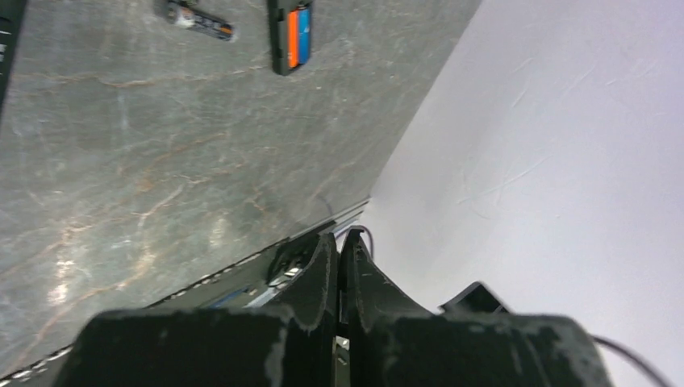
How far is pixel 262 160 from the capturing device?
1.064 feet

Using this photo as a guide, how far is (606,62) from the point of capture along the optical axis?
25.56 inches

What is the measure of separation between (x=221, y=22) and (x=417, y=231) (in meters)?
0.717

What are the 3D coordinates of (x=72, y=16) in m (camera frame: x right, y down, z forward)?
(-0.109, -0.070, 0.136)

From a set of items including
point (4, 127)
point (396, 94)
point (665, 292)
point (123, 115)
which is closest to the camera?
point (4, 127)

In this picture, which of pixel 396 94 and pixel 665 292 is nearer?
pixel 396 94

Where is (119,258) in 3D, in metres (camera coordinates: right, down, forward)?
(-0.158, 0.044, 0.240)

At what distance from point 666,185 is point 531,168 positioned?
230 mm

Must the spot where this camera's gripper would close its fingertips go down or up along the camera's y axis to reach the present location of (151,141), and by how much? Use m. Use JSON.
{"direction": "up", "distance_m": 0.050}

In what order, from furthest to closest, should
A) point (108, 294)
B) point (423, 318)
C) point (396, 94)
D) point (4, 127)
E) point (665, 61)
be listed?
point (665, 61) > point (396, 94) > point (108, 294) > point (4, 127) > point (423, 318)

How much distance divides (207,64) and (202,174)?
0.088 metres

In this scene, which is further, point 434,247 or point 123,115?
point 434,247

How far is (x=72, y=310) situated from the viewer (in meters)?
0.230

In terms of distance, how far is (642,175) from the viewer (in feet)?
2.154

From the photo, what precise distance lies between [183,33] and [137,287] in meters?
0.202

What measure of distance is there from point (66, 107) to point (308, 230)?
0.447 metres

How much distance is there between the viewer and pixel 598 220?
69.6 centimetres

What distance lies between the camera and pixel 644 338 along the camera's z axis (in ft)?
2.297

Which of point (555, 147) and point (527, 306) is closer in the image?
point (555, 147)

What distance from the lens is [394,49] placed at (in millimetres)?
438

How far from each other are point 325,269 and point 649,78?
0.803m

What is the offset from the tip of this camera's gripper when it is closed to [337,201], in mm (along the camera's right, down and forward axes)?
(-16, -5, 483)

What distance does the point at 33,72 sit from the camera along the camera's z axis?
136mm

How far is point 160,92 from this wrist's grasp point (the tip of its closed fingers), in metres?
0.132

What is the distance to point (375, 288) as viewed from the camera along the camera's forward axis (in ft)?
0.284

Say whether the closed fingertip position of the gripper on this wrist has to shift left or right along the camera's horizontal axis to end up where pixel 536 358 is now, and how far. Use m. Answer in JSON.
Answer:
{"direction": "right", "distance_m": 0.019}

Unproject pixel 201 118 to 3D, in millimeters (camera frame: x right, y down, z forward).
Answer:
(-96, -50, 228)
